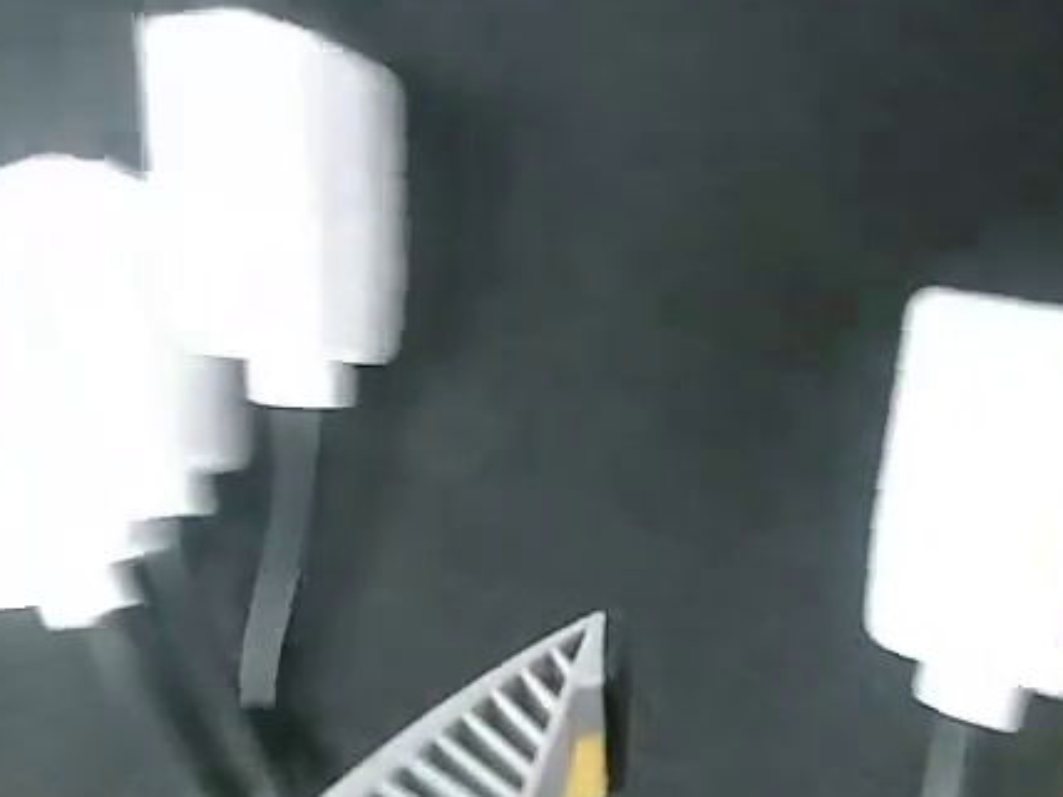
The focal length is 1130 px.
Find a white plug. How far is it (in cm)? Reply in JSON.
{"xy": [1029, 403], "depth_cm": 15.0}
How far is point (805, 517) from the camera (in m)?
0.18
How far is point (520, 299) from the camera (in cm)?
19.0
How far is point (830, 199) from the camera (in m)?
0.18
